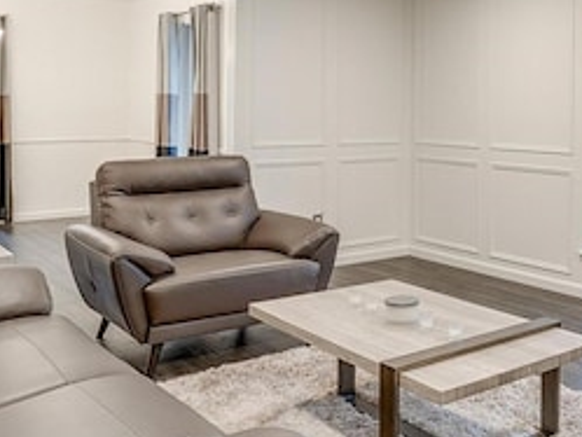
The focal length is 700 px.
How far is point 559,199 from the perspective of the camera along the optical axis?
471 cm

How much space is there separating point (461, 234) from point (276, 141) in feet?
5.39

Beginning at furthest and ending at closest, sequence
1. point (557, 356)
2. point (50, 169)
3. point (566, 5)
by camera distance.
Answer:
point (50, 169)
point (566, 5)
point (557, 356)

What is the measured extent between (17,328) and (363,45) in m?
3.81

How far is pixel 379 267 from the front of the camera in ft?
18.9

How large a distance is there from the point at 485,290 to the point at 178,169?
218cm

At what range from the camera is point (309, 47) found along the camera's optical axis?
5.56 meters

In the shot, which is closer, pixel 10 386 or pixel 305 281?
pixel 10 386

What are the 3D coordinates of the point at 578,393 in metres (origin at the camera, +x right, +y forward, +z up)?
(1.26, 3.02, -0.78)

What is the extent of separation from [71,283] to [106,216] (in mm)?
1586

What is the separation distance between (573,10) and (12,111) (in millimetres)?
6324

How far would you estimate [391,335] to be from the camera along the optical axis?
2662 mm

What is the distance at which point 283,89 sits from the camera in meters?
5.52

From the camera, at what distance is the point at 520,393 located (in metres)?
3.04

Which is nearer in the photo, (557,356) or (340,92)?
(557,356)

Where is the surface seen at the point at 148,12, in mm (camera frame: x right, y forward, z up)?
(-1580, 8506, 2398)

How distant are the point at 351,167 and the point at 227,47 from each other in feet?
4.47

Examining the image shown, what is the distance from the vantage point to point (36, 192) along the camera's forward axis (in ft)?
28.8

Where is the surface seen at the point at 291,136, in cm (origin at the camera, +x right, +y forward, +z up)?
(2, 559, 64)

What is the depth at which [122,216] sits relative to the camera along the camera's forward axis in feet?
13.6

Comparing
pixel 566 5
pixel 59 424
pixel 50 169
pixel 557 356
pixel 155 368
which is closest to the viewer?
pixel 59 424

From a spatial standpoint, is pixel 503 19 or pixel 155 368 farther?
pixel 503 19

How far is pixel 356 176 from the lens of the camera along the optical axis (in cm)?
591
